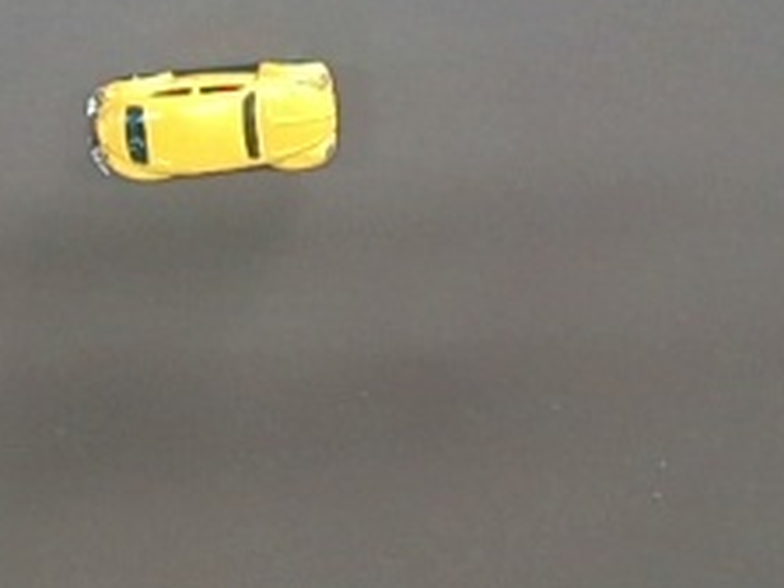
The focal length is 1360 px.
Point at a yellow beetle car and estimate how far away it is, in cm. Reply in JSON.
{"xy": [222, 120], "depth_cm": 58.2}
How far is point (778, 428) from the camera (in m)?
0.649
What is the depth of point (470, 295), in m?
0.636
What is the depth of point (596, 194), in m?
0.625
